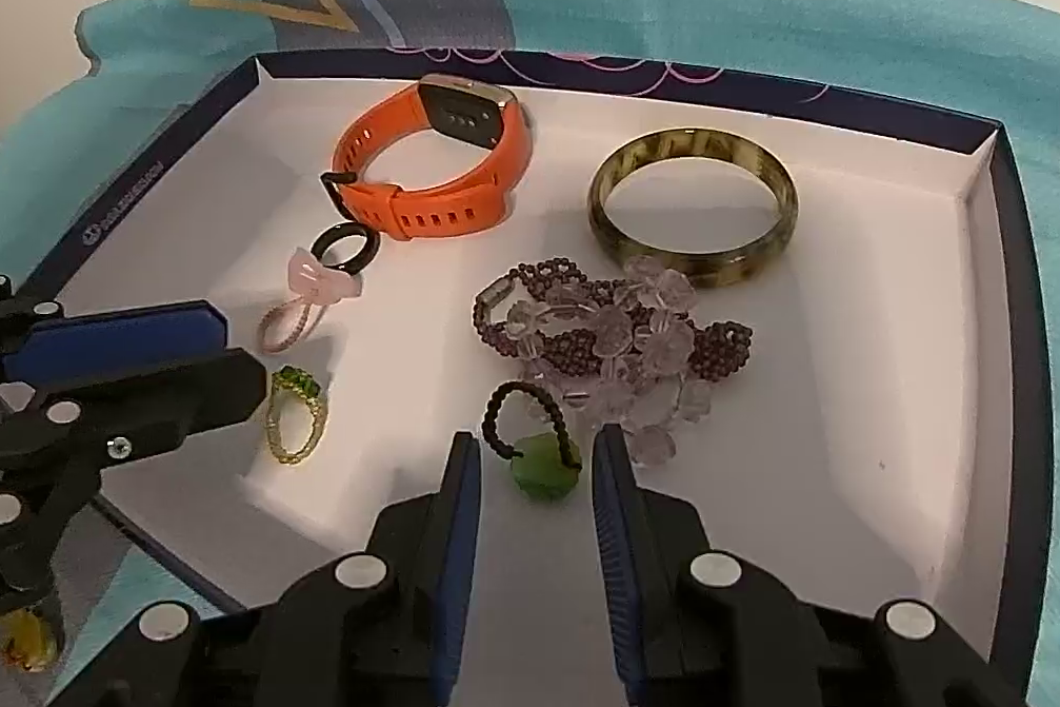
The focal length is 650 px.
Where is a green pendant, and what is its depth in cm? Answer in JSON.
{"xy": [537, 468], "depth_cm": 13.4}
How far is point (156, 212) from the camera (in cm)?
22.5
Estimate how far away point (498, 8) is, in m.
0.275
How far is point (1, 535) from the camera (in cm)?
7.1
